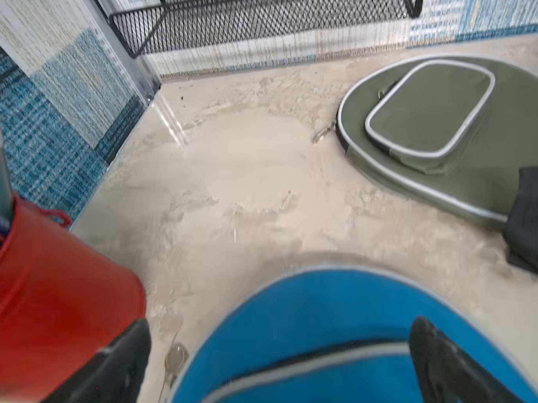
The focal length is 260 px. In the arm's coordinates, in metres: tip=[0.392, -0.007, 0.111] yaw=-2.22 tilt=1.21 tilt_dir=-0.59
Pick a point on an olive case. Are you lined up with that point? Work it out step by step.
Olive case: pixel (526, 123)
Where the gripper would land if it went straight down: (299, 357)
Error right in the image ≈ 0.204 m
Error up in the image ≈ 0.158 m
Image right, in the arm's axes = (cos(yaw), sin(yaw)) = (cos(-2.22), sin(-2.22)) = (-0.605, -0.797)
Image up, in the arm's axes = (-sin(yaw), cos(yaw)) = (0.797, -0.605)
Move = error right × image right + error up × image up = 0.204 × (-0.605, -0.797) + 0.158 × (0.797, -0.605) = (0.003, -0.258) m
Goal = tip + move = (0.392, -0.007) + (0.003, -0.258) = (0.395, -0.265) m
Distance to move = √(0.003² + (-0.258)²) = 0.258 m
Lined up (within 0.02 m)? 0.258 ≥ 0.02, so no
